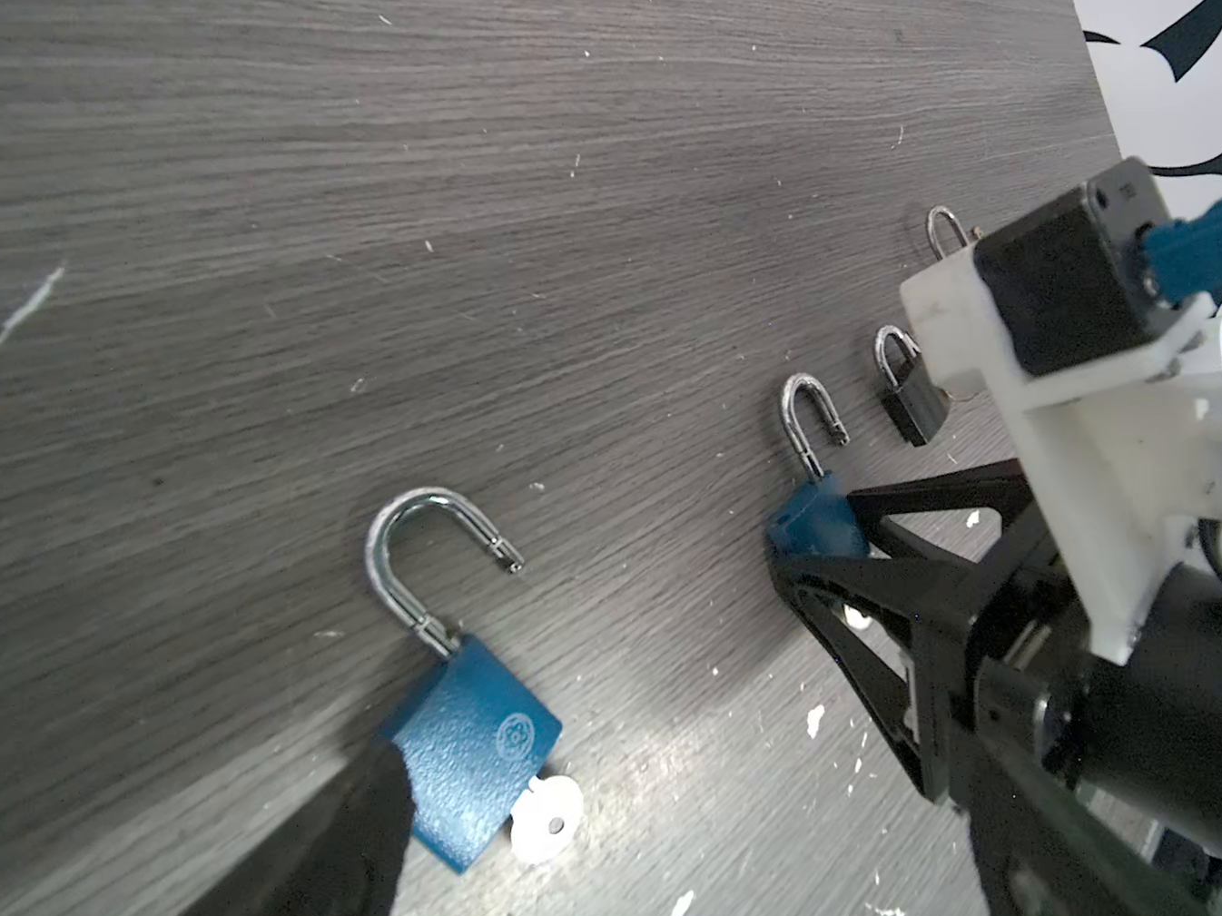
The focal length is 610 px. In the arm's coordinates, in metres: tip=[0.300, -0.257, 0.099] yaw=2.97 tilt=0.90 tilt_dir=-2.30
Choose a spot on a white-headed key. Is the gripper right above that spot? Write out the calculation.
White-headed key: pixel (546, 818)
Spot straight below the gripper: (515, 719)
Gap right in the image ≈ 0.012 m
Gap up in the image ≈ -0.024 m
Image right, in the arm's axes = (cos(yaw), sin(yaw)) = (cos(2.97), sin(2.97)) = (-0.985, 0.171)
Image up, in the arm's axes = (-sin(yaw), cos(yaw)) = (-0.171, -0.985)
Move = gap right · image right + gap up · image up = 0.012 · (-0.985, 0.171) + (-0.024) · (-0.171, -0.985) = (-0.008, 0.026) m
Goal = tip + move = (0.300, -0.257) + (-0.008, 0.026) = (0.292, -0.231) m
Distance to move = √((-0.008)² + 0.026²) = 0.027 m
Lined up (within 0.02 m)? 0.027 ≥ 0.02, so no
